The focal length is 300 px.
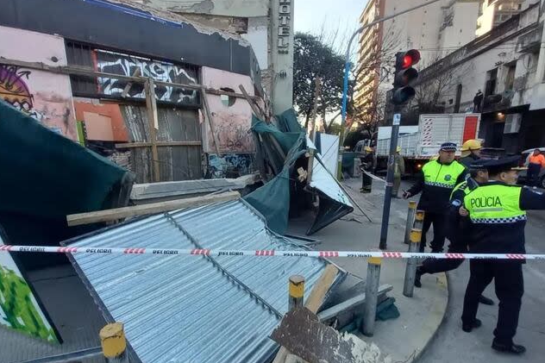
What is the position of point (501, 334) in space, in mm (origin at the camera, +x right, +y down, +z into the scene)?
(2153, 1445, 3031)

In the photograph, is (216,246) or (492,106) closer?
(216,246)

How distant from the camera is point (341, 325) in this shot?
10.1 ft

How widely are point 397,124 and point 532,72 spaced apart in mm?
18755

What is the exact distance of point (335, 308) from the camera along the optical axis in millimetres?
2993

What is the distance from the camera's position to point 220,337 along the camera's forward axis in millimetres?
2408

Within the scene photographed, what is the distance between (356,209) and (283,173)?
3711 millimetres

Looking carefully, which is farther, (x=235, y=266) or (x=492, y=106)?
(x=492, y=106)

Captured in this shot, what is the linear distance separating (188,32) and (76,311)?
7.26 metres

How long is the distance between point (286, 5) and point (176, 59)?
34.3ft

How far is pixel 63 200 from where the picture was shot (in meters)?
3.31

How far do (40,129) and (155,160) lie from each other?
401 cm

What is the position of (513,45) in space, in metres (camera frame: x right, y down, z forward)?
(14.94, -8.50, 19.49)

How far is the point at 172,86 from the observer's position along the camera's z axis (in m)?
7.41

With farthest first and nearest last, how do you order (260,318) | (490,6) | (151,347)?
(490,6), (260,318), (151,347)

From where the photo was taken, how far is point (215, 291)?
275 centimetres

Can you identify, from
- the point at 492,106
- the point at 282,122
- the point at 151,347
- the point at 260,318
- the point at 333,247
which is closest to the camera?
the point at 151,347

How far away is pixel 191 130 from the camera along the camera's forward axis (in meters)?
8.23

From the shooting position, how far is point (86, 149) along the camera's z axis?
2.88 metres

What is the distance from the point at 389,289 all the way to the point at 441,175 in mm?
2176

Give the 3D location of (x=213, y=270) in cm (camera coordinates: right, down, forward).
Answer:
(-57, 85, 292)

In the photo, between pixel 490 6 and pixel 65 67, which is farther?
pixel 490 6

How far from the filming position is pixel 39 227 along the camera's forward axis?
365 cm
